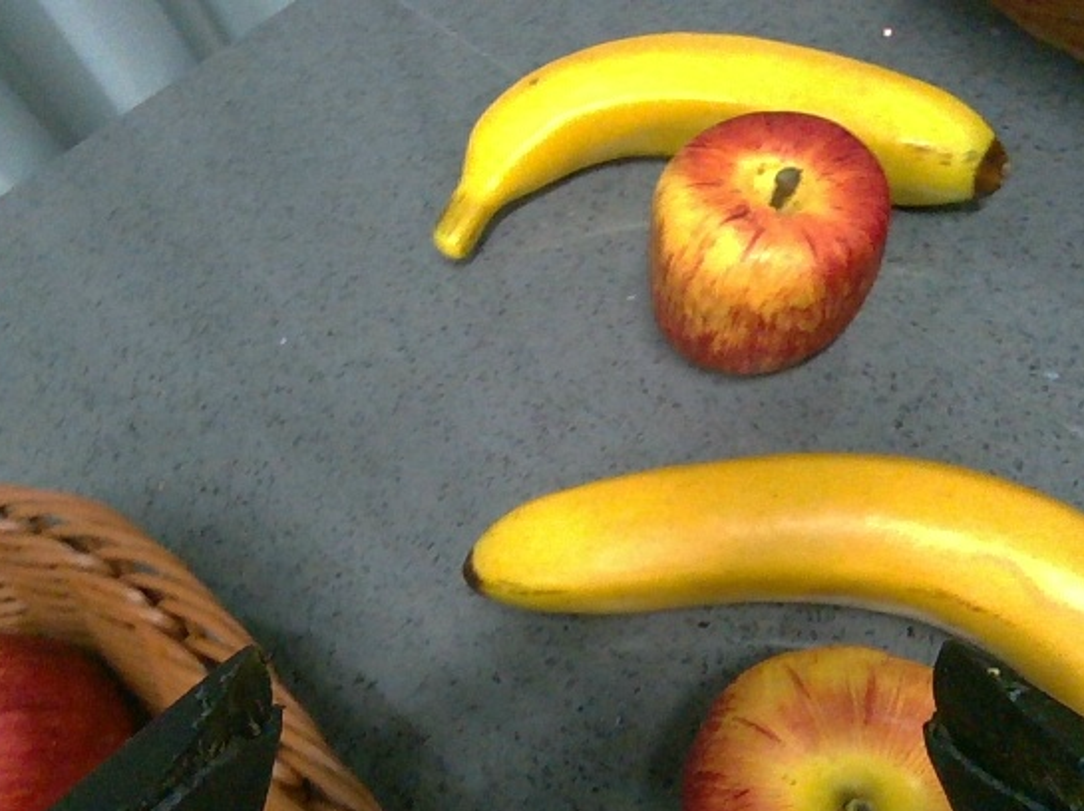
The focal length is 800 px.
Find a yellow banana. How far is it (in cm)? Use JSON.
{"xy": [637, 94], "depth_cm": 28.7}
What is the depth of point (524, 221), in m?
0.31
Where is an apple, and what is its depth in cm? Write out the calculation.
Location: (774, 199)
Edge pixels: (764, 371), (775, 111)
Span in the image = sqrt((775 - 764)**2 + (371 - 111)**2) = 260 px
Physical span ~ 7.5 cm
Depth = focal length * physical span / span in the image = 800 * 7.5 / 260 = 23.1 cm
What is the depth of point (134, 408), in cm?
30.7
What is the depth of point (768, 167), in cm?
22.3
